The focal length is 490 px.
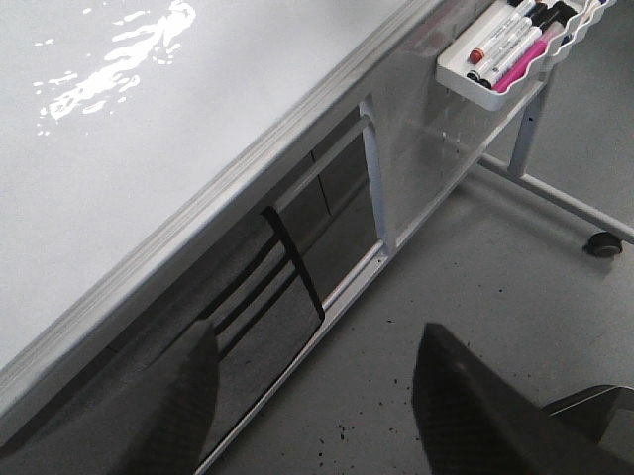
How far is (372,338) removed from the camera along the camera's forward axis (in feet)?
3.557

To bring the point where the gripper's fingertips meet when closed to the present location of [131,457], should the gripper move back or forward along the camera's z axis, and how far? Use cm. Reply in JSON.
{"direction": "back", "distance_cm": 5.3}

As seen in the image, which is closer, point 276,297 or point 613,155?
point 276,297

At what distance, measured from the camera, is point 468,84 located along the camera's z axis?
0.513m

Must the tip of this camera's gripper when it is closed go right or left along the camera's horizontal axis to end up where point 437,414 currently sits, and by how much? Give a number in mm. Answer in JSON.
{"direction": "right", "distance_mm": 24}

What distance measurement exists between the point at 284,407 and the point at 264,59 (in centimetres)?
87.9

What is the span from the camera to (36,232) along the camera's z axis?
0.891 ft

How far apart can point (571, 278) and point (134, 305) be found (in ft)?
3.405

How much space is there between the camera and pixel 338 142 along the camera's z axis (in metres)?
0.464

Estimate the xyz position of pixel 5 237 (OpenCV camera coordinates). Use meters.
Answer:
(-0.167, 0.010, 0.264)

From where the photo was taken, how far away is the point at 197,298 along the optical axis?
415mm

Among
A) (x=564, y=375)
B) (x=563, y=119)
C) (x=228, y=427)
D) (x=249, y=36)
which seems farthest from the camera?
(x=563, y=119)

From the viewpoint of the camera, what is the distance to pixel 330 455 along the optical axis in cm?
98.2

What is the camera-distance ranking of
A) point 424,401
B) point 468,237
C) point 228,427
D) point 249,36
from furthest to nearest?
1. point 468,237
2. point 228,427
3. point 249,36
4. point 424,401

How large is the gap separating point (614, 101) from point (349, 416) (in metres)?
1.049

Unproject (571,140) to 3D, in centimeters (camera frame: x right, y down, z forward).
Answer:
(64.8, -19.9, 126.1)

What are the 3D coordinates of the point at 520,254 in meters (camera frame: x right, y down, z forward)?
(0.470, 0.086, 1.138)

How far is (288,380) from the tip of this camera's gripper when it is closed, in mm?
1009

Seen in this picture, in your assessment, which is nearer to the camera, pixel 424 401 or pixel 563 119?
pixel 424 401

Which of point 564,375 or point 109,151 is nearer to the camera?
point 109,151

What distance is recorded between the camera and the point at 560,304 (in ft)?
3.501

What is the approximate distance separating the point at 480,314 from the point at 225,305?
78.3 centimetres

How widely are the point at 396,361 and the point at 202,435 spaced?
3.294 ft

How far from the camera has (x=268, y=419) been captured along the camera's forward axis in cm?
103.5

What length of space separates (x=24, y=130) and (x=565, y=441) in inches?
11.11

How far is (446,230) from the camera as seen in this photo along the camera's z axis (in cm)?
119.7

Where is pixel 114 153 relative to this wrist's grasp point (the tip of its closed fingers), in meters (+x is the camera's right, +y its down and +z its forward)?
(-0.118, -0.070, 0.170)
